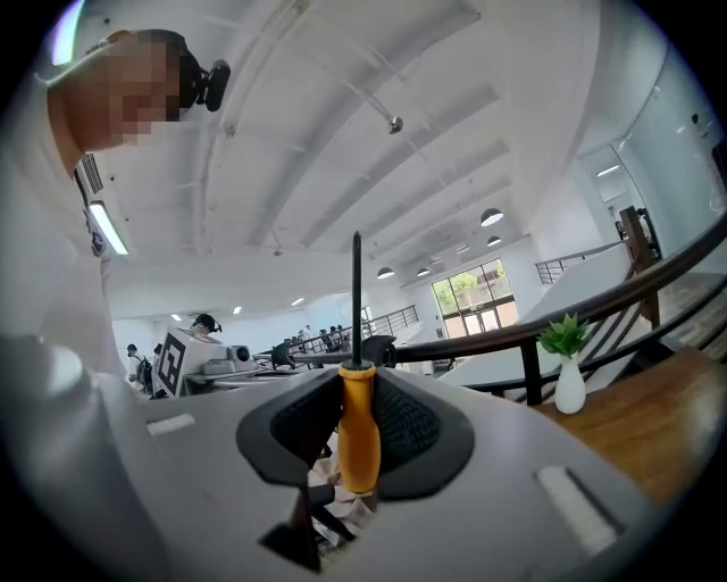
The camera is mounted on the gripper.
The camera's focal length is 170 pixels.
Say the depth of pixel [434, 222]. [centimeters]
524.6 centimeters
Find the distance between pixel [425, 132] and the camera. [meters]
2.370 meters
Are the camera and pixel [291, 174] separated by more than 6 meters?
No
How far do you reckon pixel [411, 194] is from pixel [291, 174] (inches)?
118.6 inches
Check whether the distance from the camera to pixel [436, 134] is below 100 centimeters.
No
